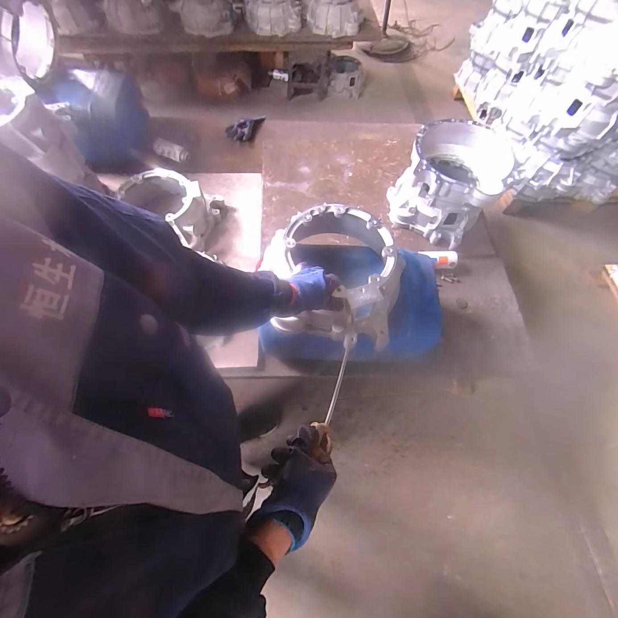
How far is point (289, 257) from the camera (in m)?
0.649
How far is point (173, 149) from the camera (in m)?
1.238
